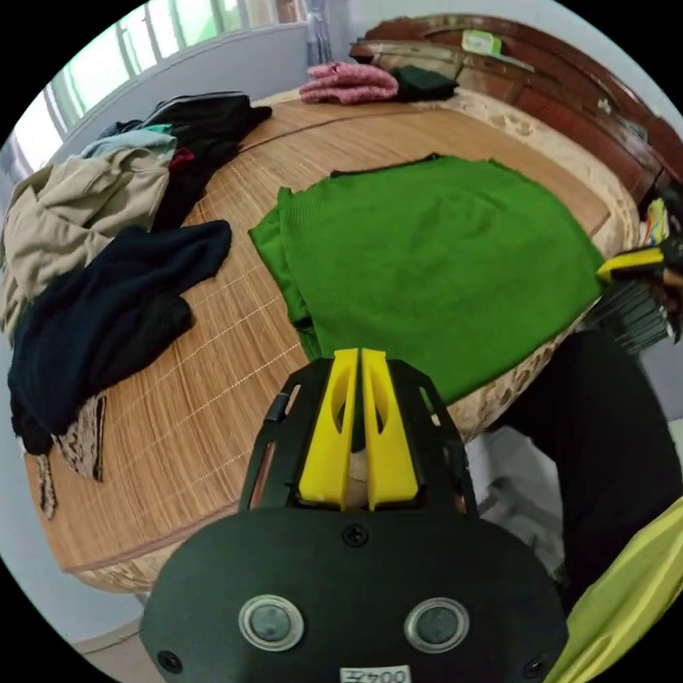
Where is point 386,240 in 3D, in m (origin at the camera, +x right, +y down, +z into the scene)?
(0.054, -0.125, 0.265)

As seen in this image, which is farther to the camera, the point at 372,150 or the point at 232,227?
the point at 372,150

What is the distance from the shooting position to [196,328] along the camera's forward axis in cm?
25.9

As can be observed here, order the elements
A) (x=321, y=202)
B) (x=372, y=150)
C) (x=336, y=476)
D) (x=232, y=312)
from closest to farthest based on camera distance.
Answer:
(x=336, y=476)
(x=232, y=312)
(x=321, y=202)
(x=372, y=150)

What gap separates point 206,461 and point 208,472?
11mm

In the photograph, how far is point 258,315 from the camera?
0.25 m

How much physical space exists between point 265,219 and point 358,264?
0.17m

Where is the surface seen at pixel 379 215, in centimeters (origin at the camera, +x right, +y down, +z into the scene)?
(5.0, -17.5, 28.9)

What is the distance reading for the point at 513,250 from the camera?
24.3 cm

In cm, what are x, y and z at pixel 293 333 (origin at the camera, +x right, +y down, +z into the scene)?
(-5.0, -0.9, 23.8)

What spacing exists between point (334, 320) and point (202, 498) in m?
0.23

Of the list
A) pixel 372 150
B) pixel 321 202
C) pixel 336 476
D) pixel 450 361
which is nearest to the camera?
pixel 336 476

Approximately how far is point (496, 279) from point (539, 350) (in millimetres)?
101

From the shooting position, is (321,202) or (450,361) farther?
(321,202)

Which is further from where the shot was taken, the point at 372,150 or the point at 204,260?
the point at 372,150

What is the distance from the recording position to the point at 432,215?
28.0 cm

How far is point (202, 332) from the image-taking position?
0.26 m

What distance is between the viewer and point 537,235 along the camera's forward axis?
0.832 ft

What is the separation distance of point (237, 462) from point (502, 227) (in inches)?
17.67

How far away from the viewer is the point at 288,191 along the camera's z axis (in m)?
0.32

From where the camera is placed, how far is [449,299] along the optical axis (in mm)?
220

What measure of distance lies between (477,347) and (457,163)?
405mm

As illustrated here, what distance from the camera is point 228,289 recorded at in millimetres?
276
